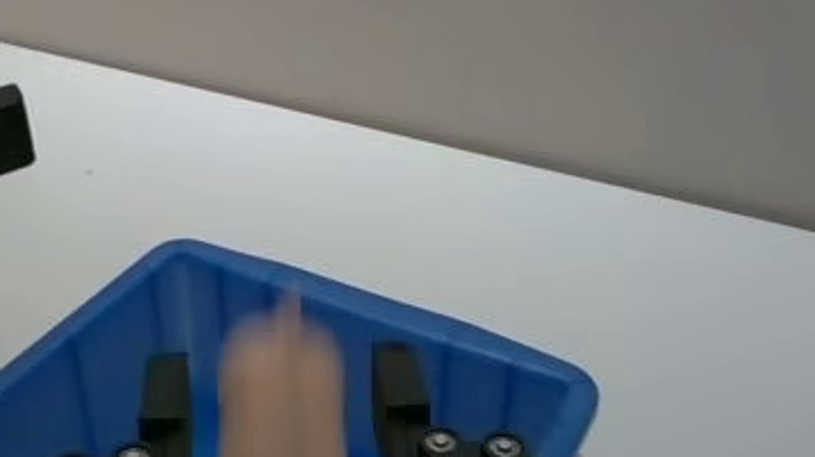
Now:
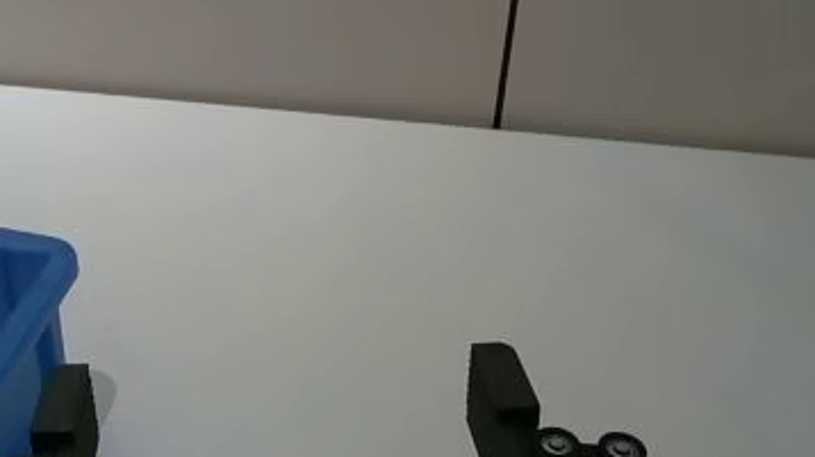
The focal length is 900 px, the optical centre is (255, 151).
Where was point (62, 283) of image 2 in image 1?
[585, 425]
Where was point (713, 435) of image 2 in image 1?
out of view
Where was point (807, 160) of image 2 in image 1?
out of view
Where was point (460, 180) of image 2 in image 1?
out of view
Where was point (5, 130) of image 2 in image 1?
[448, 197]
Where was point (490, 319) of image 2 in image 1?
out of view
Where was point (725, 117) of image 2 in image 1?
out of view
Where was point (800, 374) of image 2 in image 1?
out of view
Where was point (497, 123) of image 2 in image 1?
out of view
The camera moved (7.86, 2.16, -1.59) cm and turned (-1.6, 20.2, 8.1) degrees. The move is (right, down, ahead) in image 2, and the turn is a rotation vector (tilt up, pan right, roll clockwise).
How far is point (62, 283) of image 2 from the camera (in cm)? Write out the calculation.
In image 1: (585, 425)
Lens distortion: small
Without the rotation = (585, 425) rotated by (1.6, -20.2, -8.1) degrees = (284, 356)
Shift in x = 284 - 62 = 222 px
Pixels from centre = 284 - 255 = 29 px
Depth = (focal length × move right - pixels from centre × move ahead) / shift = (900 × 7.86 - 29 × (-1.59)) / 222 = (7074 - (-46.11)) / 222 = 7120.11 / 222 = 32.1 cm
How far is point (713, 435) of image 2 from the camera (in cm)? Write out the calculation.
In image 1: out of view, so can't triangulate
Estimated depth ≈ 34.0 cm
